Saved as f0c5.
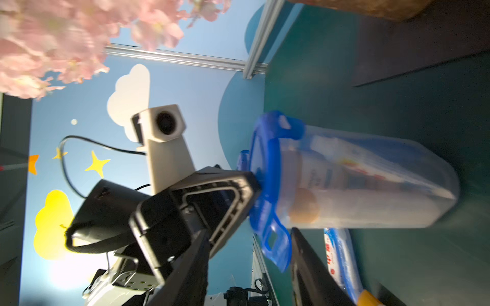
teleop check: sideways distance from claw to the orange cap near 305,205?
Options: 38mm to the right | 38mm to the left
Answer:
38mm to the right
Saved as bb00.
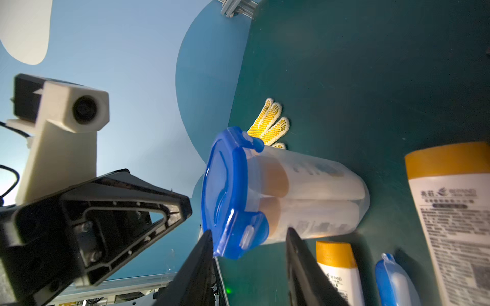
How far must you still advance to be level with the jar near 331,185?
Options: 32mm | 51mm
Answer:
51mm
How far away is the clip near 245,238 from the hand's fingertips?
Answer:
9mm
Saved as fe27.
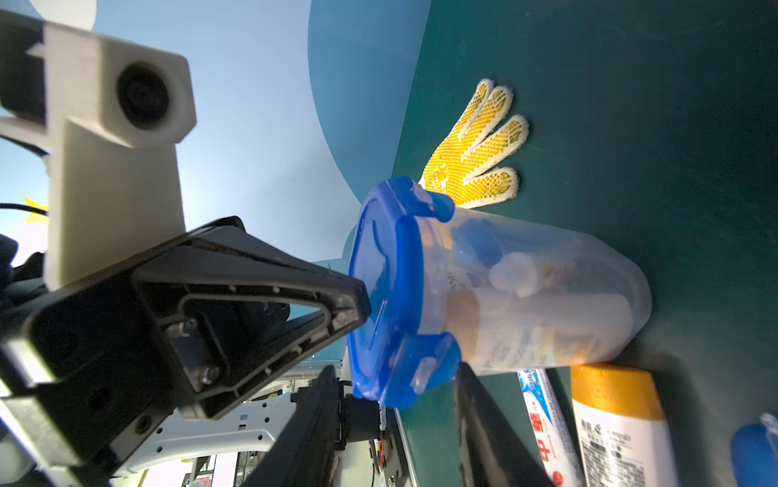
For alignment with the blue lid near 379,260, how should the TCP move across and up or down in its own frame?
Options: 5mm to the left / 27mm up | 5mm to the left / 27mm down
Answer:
5mm to the left / 27mm up
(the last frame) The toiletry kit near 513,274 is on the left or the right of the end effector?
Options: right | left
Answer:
right
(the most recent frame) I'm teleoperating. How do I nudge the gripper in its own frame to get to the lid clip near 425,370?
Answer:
12mm to the right / 4mm up / 2mm forward
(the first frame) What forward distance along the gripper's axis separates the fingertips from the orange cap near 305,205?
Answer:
20mm
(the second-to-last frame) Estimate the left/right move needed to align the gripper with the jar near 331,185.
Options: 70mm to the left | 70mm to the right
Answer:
70mm to the right
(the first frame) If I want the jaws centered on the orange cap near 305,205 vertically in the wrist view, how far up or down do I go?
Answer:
4mm up
